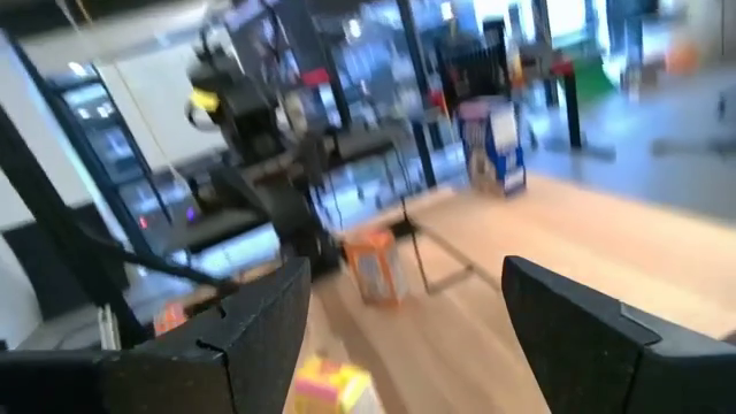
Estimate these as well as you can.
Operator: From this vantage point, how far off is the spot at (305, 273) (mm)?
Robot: It's roughly 100 millimetres from the lens.
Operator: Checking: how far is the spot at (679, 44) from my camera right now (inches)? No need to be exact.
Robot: About 146 inches.
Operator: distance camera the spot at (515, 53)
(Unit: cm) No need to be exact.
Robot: It's roughly 258 centimetres from the lens.
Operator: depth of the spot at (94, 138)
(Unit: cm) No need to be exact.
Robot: The spot at (94, 138) sits about 303 centimetres away.
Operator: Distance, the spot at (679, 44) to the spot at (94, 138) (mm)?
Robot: ~5514 millimetres
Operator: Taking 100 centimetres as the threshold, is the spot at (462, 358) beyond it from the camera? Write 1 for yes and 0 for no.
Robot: 0
